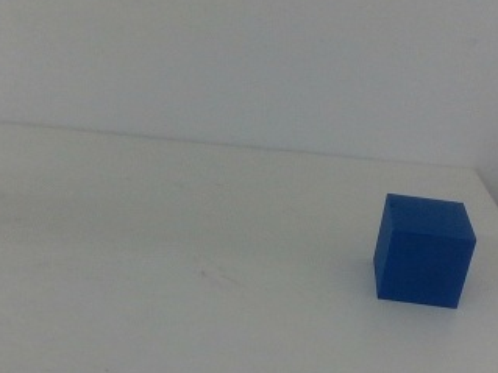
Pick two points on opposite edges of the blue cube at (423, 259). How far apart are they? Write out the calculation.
Actual size ≈ 6.9 cm
Edge pixels: (418, 302), (431, 199)
Size in pixels = √((431 − 418)² + (302 − 199)²) = 104 px
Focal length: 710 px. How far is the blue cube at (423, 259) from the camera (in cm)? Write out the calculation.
Distance from the camera = focal length × actual size / size in pixels = 710 × 6.9 / 104 = 47.1 cm
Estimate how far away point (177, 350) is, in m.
0.39
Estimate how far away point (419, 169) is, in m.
0.66
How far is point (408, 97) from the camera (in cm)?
63.9
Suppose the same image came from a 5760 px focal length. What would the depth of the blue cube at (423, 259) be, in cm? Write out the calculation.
Distance from the camera = focal length × actual size / size in pixels = 5760 × 6.9 / 104 = 382.2 cm
